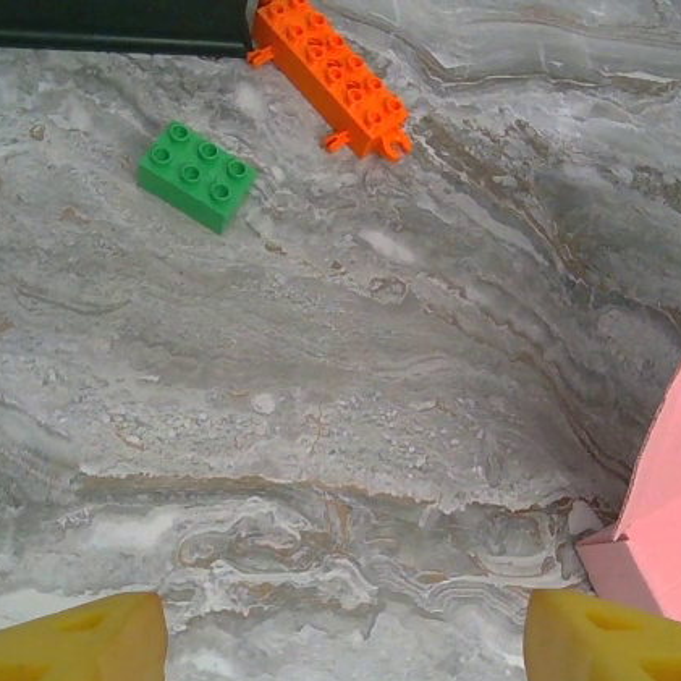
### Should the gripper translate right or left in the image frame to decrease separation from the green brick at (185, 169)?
left

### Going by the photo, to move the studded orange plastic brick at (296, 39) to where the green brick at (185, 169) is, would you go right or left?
left

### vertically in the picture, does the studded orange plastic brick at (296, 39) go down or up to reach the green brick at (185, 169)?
down

